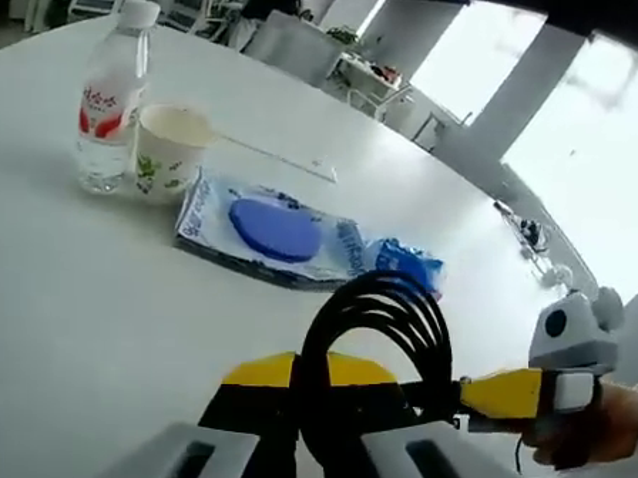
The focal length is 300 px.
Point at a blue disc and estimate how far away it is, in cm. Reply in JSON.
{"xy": [267, 229], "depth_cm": 31.0}
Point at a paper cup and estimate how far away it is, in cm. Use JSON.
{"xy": [170, 151], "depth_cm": 22.0}
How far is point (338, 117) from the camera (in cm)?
81.1
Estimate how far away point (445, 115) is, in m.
3.150
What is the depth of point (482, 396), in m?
0.105
